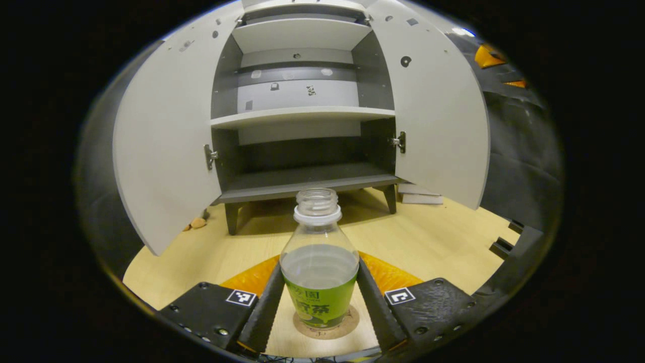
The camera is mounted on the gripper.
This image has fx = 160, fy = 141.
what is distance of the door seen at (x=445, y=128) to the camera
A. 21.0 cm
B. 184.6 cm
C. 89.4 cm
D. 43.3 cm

A. 21.0 cm

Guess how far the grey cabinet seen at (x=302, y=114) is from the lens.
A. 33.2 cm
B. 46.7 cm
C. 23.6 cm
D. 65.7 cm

A. 33.2 cm

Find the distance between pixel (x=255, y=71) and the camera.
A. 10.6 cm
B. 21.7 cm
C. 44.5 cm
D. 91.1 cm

C. 44.5 cm

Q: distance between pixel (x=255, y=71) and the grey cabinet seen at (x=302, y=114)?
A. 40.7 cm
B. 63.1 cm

A. 40.7 cm

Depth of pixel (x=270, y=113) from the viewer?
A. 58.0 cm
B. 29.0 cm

B. 29.0 cm

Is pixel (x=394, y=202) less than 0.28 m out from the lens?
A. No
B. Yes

A. No

